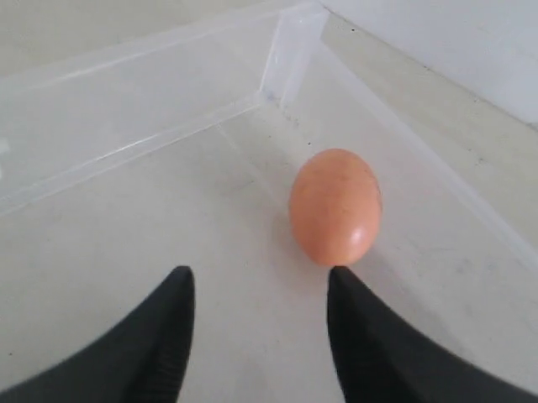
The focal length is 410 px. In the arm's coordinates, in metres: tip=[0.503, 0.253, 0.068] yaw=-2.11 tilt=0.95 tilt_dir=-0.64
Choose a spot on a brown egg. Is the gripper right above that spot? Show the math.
Brown egg: pixel (334, 199)
Where the gripper would land: (236, 350)
Gap right in the picture ≈ 0.034 m
Gap up in the picture ≈ 0.053 m
Picture right, in the arm's axes = (cos(yaw), sin(yaw)) = (cos(-2.11), sin(-2.11)) = (-0.513, -0.858)
Picture up, in the arm's axes = (-sin(yaw), cos(yaw)) = (0.858, -0.513)
Move = gap right * picture right + gap up * picture up = 0.034 * (-0.513, -0.858) + 0.053 * (0.858, -0.513) = (0.028, -0.056) m
Goal = tip + move = (0.503, 0.253) + (0.028, -0.056) = (0.531, 0.197) m
Distance to move = sqrt(0.028^2 + (-0.056)^2) = 0.063 m
Lined up (within 0.02 m)? 0.063 >= 0.02, so no
